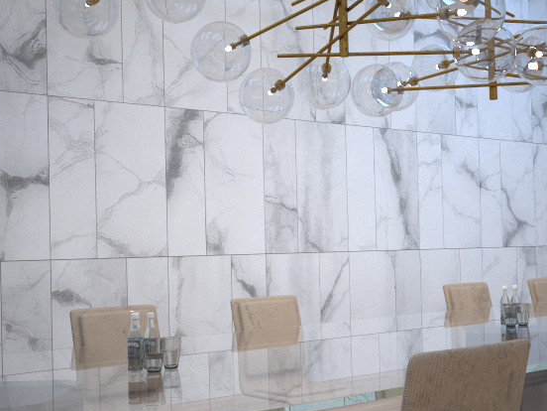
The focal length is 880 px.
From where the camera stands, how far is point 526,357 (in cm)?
250

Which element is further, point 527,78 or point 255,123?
point 255,123

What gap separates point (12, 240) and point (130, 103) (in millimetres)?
1477

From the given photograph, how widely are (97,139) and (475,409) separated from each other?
5.22 metres

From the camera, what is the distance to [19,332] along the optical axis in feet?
21.8

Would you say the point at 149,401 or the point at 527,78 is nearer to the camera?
the point at 149,401

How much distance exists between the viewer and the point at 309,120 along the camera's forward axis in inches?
330

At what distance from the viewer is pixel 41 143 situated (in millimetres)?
6831

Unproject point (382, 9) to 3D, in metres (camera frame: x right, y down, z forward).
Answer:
(0.56, -1.00, 4.48)

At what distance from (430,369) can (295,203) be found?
237 inches

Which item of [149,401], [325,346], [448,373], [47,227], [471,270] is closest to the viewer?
[448,373]

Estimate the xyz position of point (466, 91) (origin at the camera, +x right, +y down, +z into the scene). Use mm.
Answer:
(2163, -1275, 9760)

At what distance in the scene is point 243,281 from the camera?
784cm

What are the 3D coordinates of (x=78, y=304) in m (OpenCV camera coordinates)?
(-1.50, 0.76, 6.93)

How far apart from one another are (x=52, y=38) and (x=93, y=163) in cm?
100

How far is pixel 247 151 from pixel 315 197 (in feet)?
2.85

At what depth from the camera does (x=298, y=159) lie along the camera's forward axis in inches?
326

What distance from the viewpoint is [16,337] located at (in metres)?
6.63

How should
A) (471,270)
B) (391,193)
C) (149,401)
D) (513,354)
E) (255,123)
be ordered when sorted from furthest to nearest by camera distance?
(471,270), (391,193), (255,123), (149,401), (513,354)

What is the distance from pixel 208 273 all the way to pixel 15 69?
227 cm

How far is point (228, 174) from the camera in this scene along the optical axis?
25.6ft

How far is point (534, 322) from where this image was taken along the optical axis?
478 cm

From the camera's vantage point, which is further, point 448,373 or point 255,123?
point 255,123
